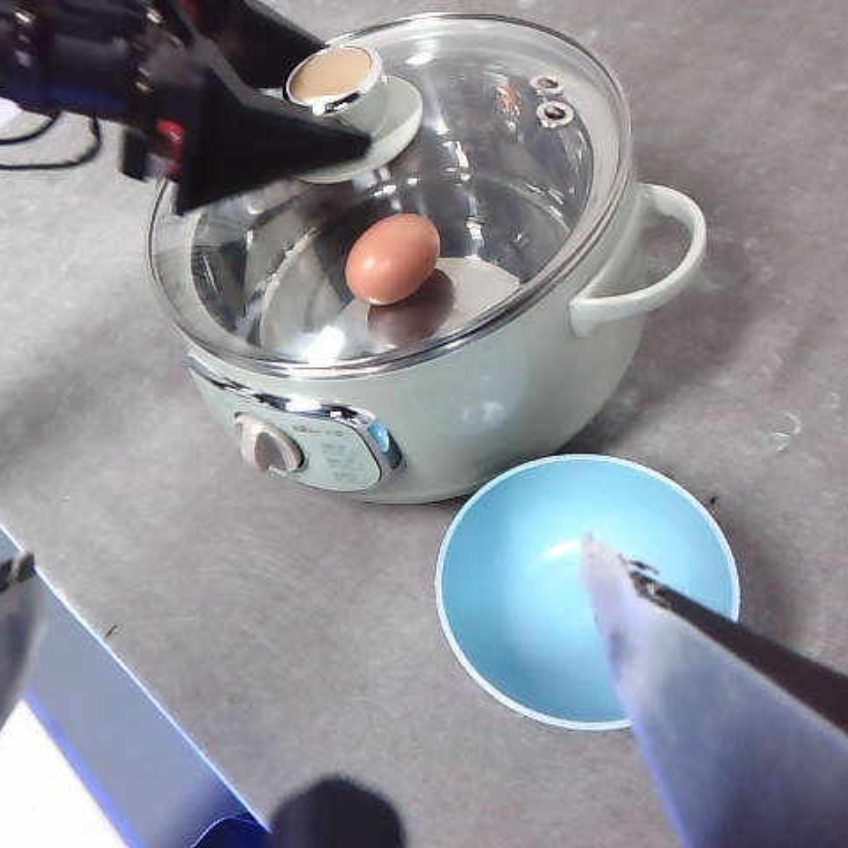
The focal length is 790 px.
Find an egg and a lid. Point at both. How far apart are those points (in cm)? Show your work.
Egg: at (393, 257), depth ≈ 43.0 cm
Lid: at (514, 159), depth ≈ 43.2 cm
Difference across the image ≈ 8.4 cm
Depth difference = 43.2 - 43.0 = 0.2 cm
Straight-line distance = sqrt(difference across the image^2 + depth difference^2) = sqrt(8.4^2 + 0.2^2) = 8.4 cm
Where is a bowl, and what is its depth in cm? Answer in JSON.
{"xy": [514, 605], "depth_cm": 38.0}
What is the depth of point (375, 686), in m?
0.395
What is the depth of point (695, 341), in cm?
44.5
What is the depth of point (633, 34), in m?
0.602
